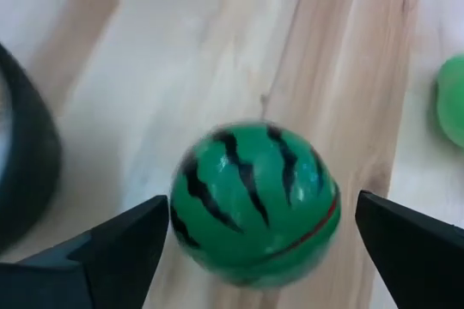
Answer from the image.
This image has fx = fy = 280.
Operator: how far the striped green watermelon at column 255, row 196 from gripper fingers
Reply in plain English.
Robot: Straight-line range from the fingertips to the striped green watermelon at column 255, row 196: 28 mm.
